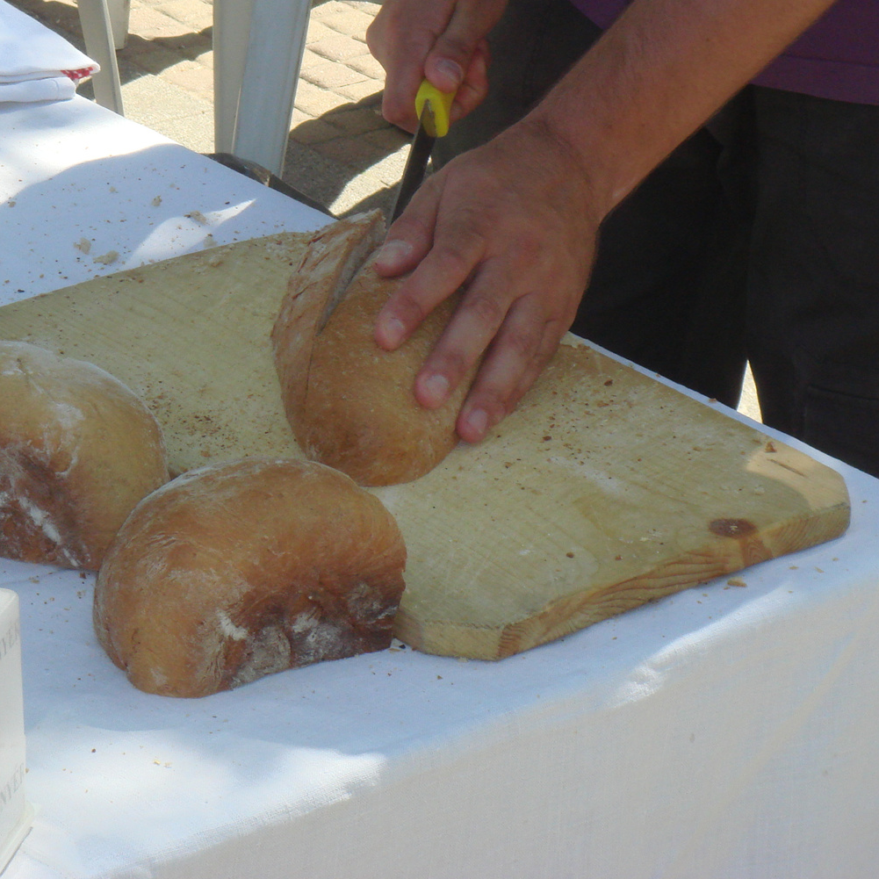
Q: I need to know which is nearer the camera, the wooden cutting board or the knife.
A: the wooden cutting board
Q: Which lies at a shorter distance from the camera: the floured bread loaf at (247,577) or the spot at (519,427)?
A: the floured bread loaf at (247,577)
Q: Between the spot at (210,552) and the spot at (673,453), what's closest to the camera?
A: the spot at (210,552)
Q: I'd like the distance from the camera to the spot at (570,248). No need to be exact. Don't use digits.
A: forty-two inches
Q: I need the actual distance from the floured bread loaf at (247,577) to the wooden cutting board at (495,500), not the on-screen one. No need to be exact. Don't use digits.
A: seven inches
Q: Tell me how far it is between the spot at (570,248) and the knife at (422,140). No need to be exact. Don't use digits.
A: nine inches
